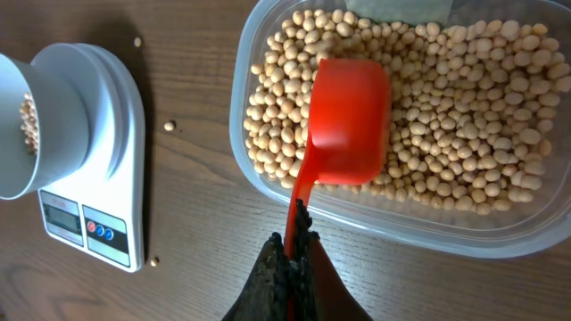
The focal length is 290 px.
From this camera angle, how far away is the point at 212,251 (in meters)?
0.268

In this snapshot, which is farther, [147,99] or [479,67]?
[147,99]

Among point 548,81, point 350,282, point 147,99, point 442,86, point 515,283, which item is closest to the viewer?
point 548,81

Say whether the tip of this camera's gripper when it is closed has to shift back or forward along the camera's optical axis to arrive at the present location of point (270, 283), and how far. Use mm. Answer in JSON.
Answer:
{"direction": "back", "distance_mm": 25}

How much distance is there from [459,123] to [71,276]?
0.449 m

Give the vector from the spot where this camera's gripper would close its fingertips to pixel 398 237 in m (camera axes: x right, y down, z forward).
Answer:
(0.055, 0.002, 0.041)

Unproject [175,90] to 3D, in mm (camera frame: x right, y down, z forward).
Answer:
(-98, -63, 265)

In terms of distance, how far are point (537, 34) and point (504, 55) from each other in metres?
0.013

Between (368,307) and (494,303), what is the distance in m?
0.080

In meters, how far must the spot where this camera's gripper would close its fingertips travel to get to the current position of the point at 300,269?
0.019

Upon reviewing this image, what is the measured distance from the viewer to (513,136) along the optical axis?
133 mm

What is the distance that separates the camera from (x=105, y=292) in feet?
1.112

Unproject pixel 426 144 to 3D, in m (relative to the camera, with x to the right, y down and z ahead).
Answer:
(0.076, -0.008, 0.154)

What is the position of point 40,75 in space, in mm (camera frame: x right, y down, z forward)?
(-193, -67, 229)

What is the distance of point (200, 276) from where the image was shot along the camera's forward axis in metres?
0.278

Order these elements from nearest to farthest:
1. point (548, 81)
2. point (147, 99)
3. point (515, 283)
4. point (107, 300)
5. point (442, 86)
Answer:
point (548, 81), point (442, 86), point (515, 283), point (147, 99), point (107, 300)

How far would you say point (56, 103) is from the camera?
0.227m

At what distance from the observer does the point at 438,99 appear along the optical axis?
15.0 cm

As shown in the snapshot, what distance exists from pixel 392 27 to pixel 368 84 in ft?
0.149

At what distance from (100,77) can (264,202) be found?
17.8 centimetres

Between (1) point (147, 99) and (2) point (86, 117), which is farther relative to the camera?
(1) point (147, 99)

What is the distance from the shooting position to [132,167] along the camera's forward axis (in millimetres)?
267

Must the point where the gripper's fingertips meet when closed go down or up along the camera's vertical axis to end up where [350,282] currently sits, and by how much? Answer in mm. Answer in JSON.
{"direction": "down", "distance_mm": 59}

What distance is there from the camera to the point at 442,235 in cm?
12.8

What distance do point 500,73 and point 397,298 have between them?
0.159 metres

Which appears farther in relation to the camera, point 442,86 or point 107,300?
point 107,300

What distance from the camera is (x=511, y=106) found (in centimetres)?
13.3
